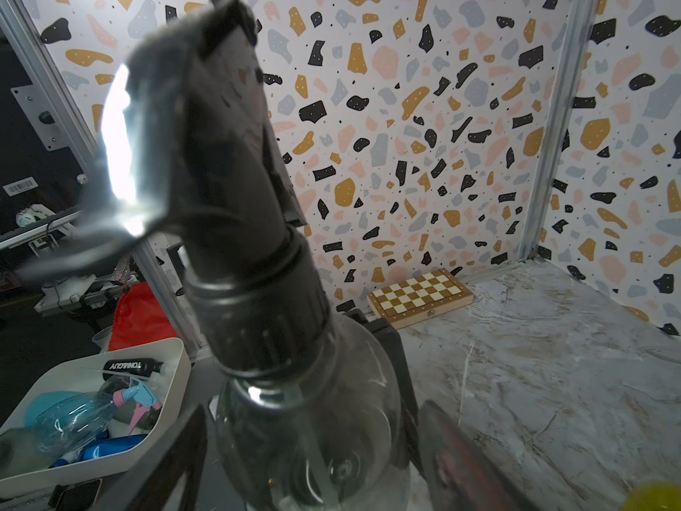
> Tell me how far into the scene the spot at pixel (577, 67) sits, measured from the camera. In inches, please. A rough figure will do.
27in
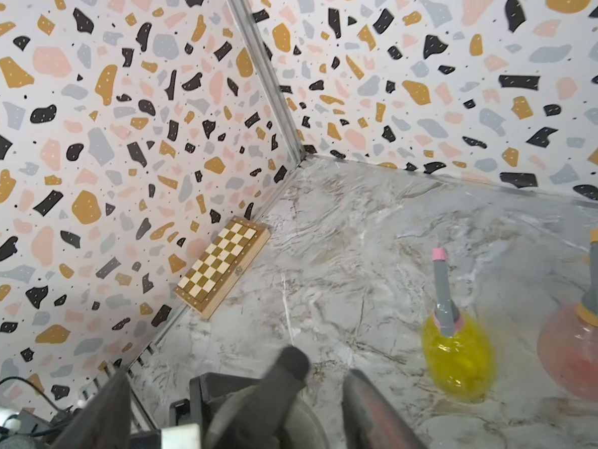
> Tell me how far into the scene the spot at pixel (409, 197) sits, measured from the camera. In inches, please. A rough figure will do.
31in
